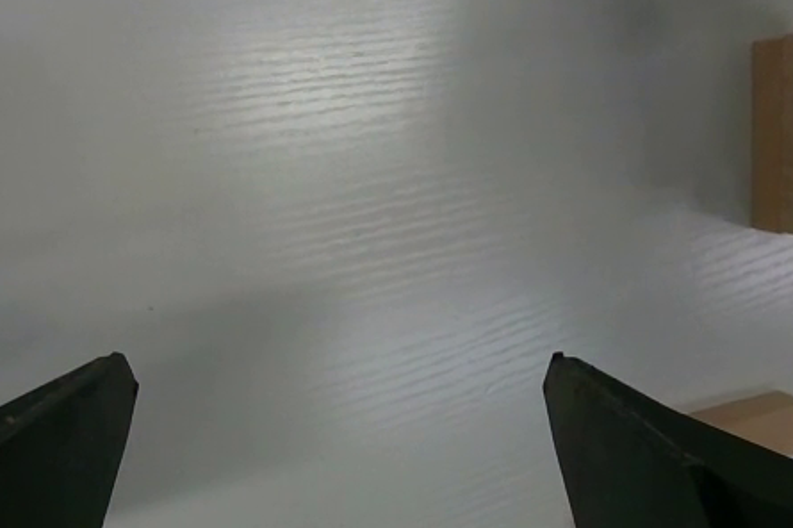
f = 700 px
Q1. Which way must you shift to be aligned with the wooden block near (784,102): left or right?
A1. right

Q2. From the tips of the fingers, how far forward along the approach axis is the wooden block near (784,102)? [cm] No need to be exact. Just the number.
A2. 14

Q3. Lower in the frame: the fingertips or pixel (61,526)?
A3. pixel (61,526)

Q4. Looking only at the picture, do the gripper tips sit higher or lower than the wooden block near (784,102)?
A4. lower

